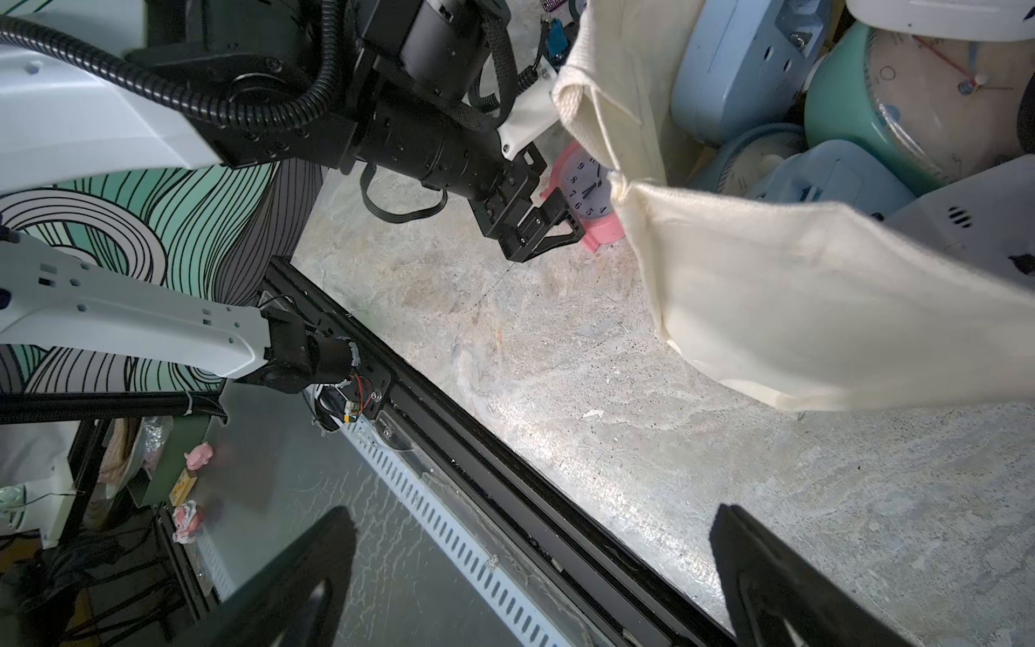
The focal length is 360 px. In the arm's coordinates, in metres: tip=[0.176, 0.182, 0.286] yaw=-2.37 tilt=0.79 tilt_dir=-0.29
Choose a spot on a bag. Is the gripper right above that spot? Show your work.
Bag: pixel (784, 309)
Where the gripper would land: (659, 437)
Gap right in the picture ≈ 0.073 m
Gap up in the picture ≈ 0.062 m
Picture right, in the arm's axes = (cos(yaw), sin(yaw)) = (cos(-2.37), sin(-2.37)) = (-0.717, -0.697)
Picture up, in the arm's axes = (-sin(yaw), cos(yaw)) = (0.697, -0.717)
Move = gap right · picture right + gap up · picture up = 0.073 · (-0.717, -0.697) + 0.062 · (0.697, -0.717) = (-0.009, -0.095) m
Target = tip + move = (0.176, 0.182) + (-0.009, -0.095) = (0.167, 0.087) m
Length of the move = √((-0.009)² + (-0.095)²) = 0.095 m
Lined up (within 0.02 m)? 0.095 ≥ 0.02, so no
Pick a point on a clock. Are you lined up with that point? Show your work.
Clock: pixel (588, 190)
Where the gripper would land: (659, 437)
Gap right in the picture ≈ -0.055 m
Gap up in the picture ≈ 0.239 m
Picture right, in the arm's axes = (cos(yaw), sin(yaw)) = (cos(-2.37), sin(-2.37)) = (-0.717, -0.697)
Picture up, in the arm's axes = (-sin(yaw), cos(yaw)) = (0.697, -0.717)
Move = gap right · picture right + gap up · picture up = -0.055 · (-0.717, -0.697) + 0.239 · (0.697, -0.717) = (0.206, -0.133) m
Target = tip + move = (0.176, 0.182) + (0.206, -0.133) = (0.382, 0.049) m
Length of the move = √(0.206² + (-0.133)²) = 0.245 m
Lined up (within 0.02 m)? 0.245 ≥ 0.02, so no
